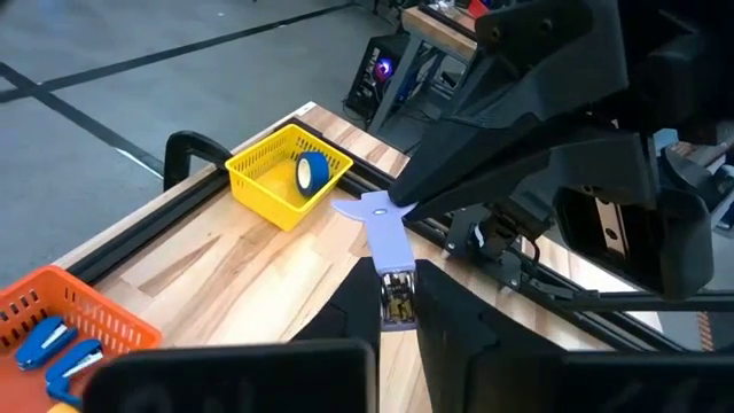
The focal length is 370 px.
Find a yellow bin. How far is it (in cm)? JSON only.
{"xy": [260, 166], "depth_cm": 52.0}
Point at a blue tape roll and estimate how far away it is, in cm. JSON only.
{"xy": [312, 162], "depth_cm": 51.6}
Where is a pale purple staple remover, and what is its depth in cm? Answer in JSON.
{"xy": [373, 210], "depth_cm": 12.5}
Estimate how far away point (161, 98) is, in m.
1.893
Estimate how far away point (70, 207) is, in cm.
130.1
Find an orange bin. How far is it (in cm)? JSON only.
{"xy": [49, 293], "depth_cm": 29.7}
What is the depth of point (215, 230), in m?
0.441
